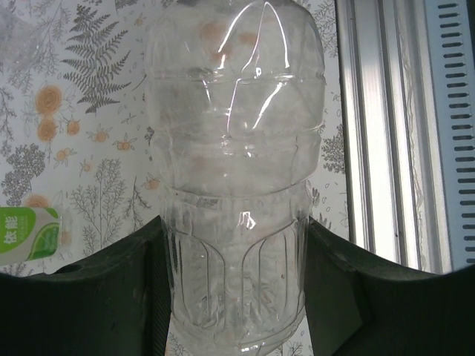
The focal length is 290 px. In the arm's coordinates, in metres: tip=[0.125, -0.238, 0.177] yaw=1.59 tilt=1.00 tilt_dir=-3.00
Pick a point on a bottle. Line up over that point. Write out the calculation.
Bottle: at (33, 233)
Going straight down, the gripper lands at: (237, 215)
Offset right in the image ≈ -0.235 m
Offset up in the image ≈ -0.020 m
Image right, in the arm's axes = (cos(yaw), sin(yaw)) = (cos(1.59), sin(1.59)) = (-0.019, 1.000)
Image up, in the arm's axes = (-sin(yaw), cos(yaw)) = (-1.000, -0.019)
Move = offset right × image right + offset up × image up = -0.235 × (-0.019, 1.000) + (-0.020) × (-1.000, -0.019) = (0.024, -0.235) m
Goal = tip + move = (0.125, -0.238) + (0.024, -0.235) = (0.149, -0.473) m
Distance to move = √(0.024² + (-0.235)²) = 0.236 m
Already lined up (within 0.02 m)? 0.236 ≥ 0.02, so no
